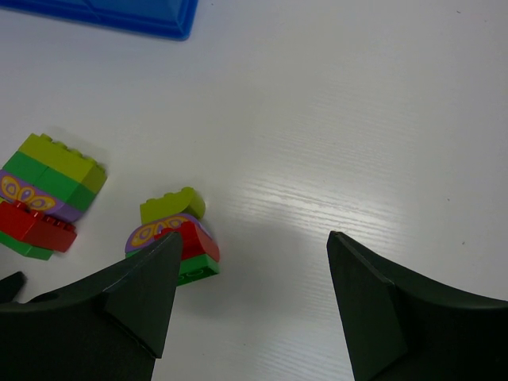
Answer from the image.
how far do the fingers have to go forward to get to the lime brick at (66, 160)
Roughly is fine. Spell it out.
Eleven centimetres
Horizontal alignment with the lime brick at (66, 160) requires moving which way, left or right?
Left
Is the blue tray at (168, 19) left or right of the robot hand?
Left
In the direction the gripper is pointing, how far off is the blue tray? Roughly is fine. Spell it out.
Twenty-one centimetres
